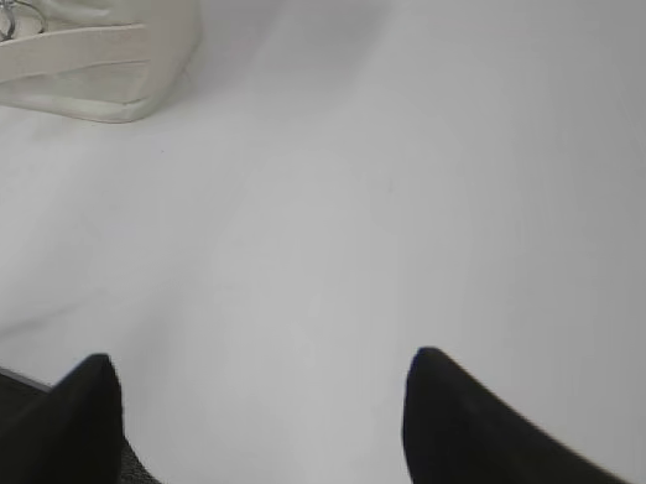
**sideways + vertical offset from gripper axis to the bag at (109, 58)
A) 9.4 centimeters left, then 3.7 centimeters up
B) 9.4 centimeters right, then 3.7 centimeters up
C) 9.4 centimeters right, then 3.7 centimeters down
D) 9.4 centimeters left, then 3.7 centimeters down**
A)

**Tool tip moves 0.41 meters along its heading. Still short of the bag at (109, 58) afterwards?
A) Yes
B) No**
B)

